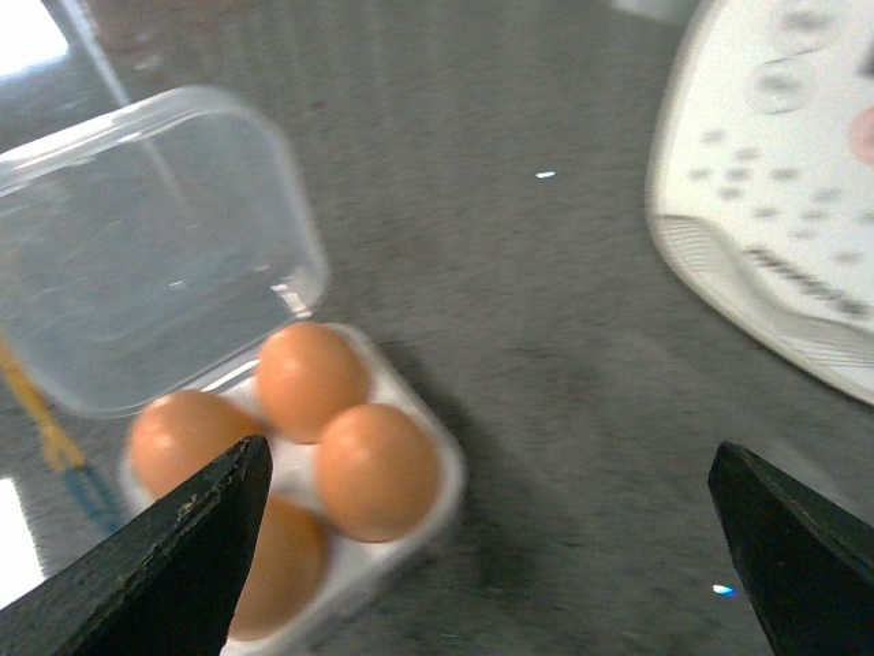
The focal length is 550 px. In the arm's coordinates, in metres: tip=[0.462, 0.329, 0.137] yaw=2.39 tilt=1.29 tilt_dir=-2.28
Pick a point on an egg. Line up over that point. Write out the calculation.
Egg: pixel (377, 461)
Going straight down, the gripper lands at: (503, 635)
Offset right in the picture ≈ -0.034 m
Offset up in the picture ≈ 0.035 m
Picture right, in the arm's axes = (cos(yaw), sin(yaw)) = (cos(2.39), sin(2.39)) = (-0.731, 0.683)
Picture up, in the arm's axes = (-sin(yaw), cos(yaw)) = (-0.683, -0.731)
Move = offset right * picture right + offset up * picture up = -0.034 * (-0.731, 0.683) + 0.035 * (-0.683, -0.731) = (0.001, -0.049) m
Target = tip + move = (0.462, 0.329) + (0.001, -0.049) = (0.463, 0.280) m
Length of the move = sqrt(0.001^2 + (-0.049)^2) = 0.049 m
Lined up to begin with (within 0.02 m)? 0.049 >= 0.02, so no
